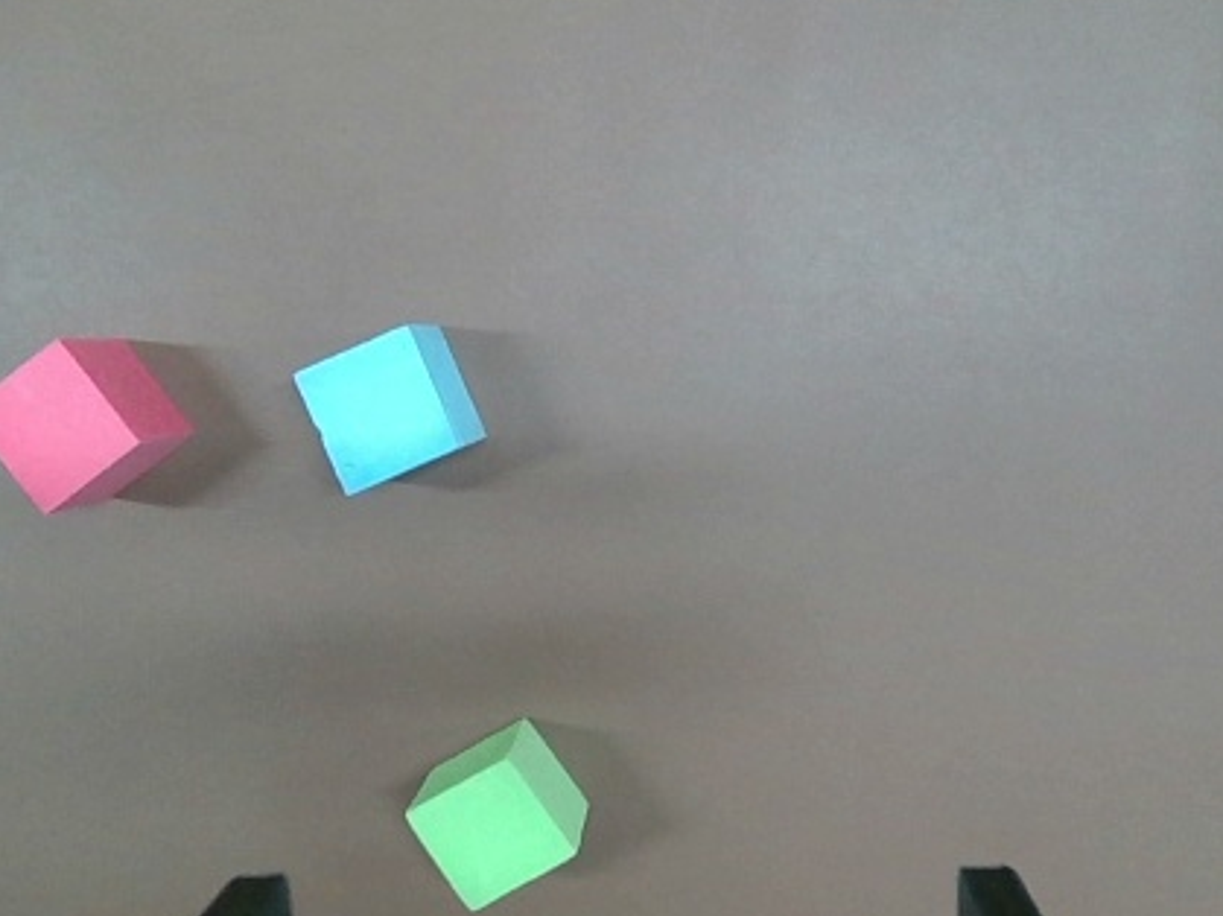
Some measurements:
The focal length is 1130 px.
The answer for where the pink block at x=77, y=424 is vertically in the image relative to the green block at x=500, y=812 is up.
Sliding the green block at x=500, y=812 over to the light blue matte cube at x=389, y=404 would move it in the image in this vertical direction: up.
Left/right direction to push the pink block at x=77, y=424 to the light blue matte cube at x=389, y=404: right.
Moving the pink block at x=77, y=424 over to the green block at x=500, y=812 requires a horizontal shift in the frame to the right.
